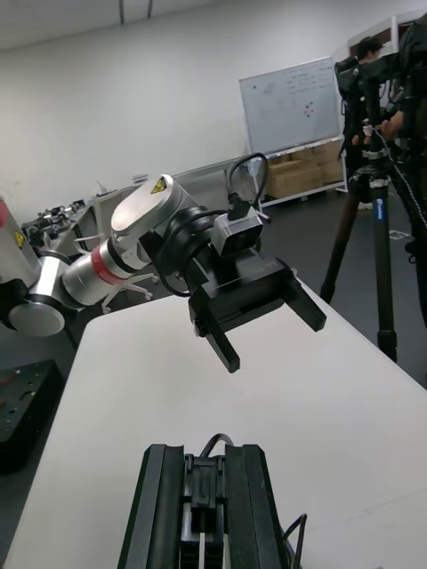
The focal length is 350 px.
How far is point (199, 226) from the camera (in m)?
0.394
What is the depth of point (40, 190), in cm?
458.8
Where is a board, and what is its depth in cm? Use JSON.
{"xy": [306, 103], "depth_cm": 400.3}
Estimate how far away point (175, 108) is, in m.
4.473
